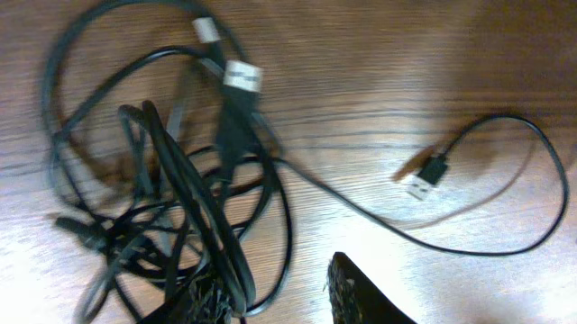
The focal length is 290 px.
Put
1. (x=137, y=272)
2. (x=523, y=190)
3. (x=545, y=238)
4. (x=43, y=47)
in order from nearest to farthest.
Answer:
(x=43, y=47), (x=137, y=272), (x=523, y=190), (x=545, y=238)

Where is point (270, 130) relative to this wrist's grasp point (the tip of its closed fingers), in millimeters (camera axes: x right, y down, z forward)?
(-10, -52, 70)

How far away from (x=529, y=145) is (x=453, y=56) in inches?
4.38

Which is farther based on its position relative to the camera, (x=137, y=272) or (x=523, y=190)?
(x=523, y=190)

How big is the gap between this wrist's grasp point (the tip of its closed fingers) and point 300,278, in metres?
0.133

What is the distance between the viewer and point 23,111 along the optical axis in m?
0.132

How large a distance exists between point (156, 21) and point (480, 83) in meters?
0.195

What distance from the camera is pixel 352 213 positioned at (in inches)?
8.08

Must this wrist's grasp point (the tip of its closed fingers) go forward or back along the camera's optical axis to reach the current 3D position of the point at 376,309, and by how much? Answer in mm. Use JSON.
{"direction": "back", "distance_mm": 35}

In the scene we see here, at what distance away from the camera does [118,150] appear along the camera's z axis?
0.488 feet

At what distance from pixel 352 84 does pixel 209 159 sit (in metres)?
0.091

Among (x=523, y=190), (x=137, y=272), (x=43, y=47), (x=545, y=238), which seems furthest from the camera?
(x=545, y=238)

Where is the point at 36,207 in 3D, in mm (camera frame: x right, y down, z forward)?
(-130, 23, 149)

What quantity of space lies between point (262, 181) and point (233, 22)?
88mm

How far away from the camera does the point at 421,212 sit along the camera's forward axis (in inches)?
8.76

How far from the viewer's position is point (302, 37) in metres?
0.150

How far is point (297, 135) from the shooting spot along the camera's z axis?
0.560ft

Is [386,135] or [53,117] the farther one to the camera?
[386,135]

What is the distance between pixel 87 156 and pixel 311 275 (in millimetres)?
165

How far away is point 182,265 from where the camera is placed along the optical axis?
0.599ft

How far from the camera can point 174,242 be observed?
0.173m

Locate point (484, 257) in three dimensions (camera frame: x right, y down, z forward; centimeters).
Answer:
(18.0, 8.8, 26.7)

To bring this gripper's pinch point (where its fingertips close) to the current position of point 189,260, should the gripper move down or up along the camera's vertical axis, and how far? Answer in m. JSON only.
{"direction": "down", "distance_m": 0.028}

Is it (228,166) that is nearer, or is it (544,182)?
(228,166)

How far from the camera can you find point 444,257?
0.252 meters

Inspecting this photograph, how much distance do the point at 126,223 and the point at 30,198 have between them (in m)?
0.046

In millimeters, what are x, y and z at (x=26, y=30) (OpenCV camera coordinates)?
(-109, -55, 121)
